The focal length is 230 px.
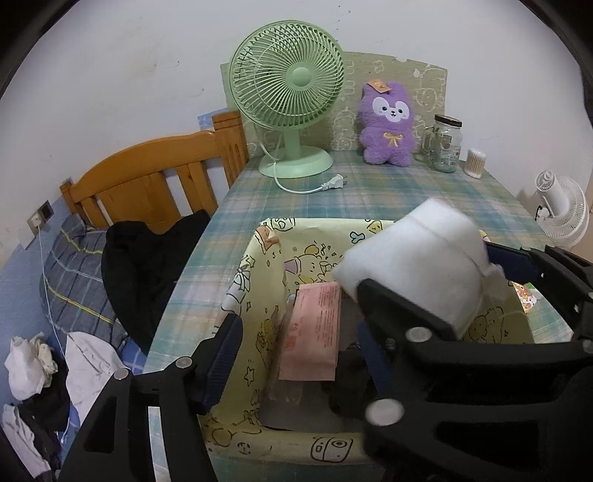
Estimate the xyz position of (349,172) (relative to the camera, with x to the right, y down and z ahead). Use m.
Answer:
(0.109, -0.187, 0.456)

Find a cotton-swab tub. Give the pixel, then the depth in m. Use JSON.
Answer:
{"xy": [475, 162], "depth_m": 0.418}

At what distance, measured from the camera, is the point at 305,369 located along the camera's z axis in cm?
14.1

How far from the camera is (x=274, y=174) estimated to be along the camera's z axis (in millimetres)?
446

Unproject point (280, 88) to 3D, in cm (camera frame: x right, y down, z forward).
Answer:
(-3.0, -27.3, 28.7)

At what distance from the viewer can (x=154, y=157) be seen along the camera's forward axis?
54.9cm

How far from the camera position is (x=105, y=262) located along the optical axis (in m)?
0.51

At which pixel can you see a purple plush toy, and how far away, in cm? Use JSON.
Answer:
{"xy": [387, 122], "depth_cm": 41.4}

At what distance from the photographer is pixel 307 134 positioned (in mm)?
538

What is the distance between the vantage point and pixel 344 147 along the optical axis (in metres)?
0.56

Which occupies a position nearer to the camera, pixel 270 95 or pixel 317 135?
pixel 270 95

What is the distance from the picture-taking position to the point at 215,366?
7.5 centimetres

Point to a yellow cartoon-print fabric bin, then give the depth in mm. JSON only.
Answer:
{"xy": [255, 267], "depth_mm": 152}

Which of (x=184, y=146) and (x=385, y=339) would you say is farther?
(x=184, y=146)

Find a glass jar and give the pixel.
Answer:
(445,142)

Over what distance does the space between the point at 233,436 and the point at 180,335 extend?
173 mm

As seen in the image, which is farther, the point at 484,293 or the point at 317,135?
the point at 317,135

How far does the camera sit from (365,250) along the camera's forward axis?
11.1 centimetres

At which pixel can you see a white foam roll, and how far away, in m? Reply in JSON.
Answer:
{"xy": [415, 267], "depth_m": 0.098}

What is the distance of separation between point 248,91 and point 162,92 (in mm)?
391

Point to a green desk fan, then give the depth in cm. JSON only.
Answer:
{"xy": [288, 96], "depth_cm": 30.0}

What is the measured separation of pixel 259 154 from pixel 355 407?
617mm

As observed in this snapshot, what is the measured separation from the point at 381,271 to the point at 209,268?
0.786ft
